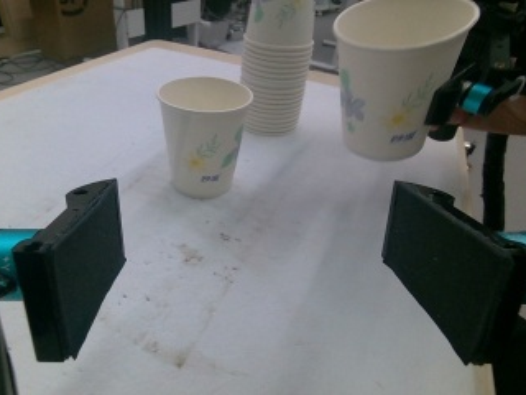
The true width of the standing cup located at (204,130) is 6 centimeters.
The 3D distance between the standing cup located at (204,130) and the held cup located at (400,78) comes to 13 centimeters.
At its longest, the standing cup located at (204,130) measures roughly 10 centimeters.
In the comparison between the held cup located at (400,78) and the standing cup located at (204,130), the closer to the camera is the held cup.
